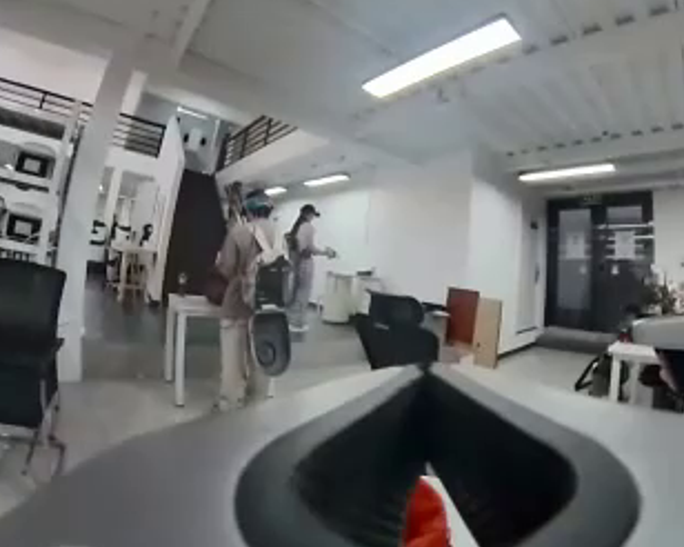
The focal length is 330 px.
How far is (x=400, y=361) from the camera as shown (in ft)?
5.364

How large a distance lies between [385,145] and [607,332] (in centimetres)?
469.4

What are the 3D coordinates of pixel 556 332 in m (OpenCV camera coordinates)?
(3.673, 1.183, 5.140)

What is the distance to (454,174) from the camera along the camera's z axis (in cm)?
403.8

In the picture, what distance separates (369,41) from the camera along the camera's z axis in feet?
7.222

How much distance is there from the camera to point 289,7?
6.352 feet

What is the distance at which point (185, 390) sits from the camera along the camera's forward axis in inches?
112.61

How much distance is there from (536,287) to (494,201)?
2059 millimetres

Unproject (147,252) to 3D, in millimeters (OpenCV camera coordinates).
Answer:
(-2913, -226, 4863)

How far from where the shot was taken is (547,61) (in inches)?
70.16

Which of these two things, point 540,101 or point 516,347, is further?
point 516,347

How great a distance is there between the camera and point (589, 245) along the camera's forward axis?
470.3 centimetres

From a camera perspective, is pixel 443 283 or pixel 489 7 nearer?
pixel 489 7

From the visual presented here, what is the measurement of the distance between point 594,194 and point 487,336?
3366mm

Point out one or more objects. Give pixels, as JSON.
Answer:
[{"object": "container", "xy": [427, 532]}]

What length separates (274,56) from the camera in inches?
103.12

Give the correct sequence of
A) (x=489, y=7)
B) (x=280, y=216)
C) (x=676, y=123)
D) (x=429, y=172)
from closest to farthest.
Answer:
(x=489, y=7) < (x=676, y=123) < (x=429, y=172) < (x=280, y=216)

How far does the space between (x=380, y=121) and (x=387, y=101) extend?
23.6cm
